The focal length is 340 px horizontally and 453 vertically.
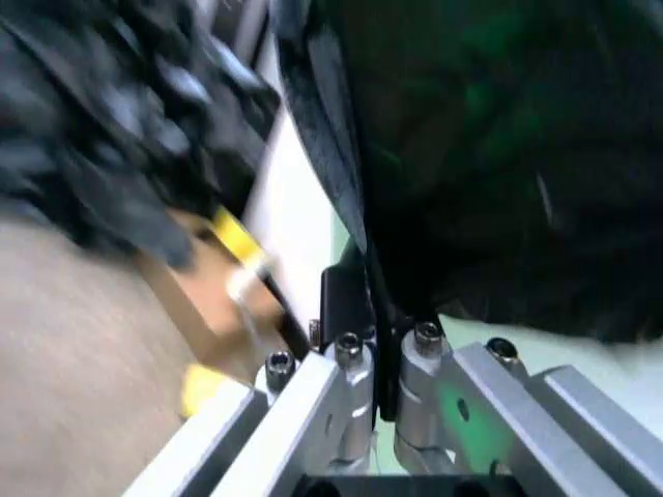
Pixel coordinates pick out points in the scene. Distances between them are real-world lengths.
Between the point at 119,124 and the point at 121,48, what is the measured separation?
133mm

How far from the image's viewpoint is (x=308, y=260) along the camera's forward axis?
2.300 feet

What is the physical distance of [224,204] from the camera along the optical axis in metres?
0.808

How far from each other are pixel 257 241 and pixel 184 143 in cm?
23.1

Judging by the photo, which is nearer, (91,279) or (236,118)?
(91,279)

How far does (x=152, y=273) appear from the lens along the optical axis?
64.3 centimetres

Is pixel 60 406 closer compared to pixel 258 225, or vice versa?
pixel 60 406

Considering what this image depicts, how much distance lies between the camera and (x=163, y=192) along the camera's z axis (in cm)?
70.8

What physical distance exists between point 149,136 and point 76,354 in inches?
14.03

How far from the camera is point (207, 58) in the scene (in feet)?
2.758

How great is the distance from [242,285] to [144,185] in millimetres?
248

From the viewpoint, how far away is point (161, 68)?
772 mm

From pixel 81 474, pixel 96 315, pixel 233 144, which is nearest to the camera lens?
pixel 81 474

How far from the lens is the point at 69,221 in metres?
0.623

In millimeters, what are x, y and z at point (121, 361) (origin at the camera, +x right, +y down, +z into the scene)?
(-317, 130, 516)

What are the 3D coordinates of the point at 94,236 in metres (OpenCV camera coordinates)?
(-0.431, -0.018, 0.620)

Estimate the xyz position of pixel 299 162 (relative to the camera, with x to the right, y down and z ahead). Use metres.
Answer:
(-0.061, -0.145, 0.745)

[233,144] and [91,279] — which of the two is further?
[233,144]

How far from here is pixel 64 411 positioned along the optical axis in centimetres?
42.6

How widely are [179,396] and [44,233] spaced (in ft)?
1.144

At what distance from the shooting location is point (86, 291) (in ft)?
1.864

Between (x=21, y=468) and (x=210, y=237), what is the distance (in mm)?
440

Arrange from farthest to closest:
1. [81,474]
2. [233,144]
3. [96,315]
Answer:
[233,144] > [96,315] > [81,474]
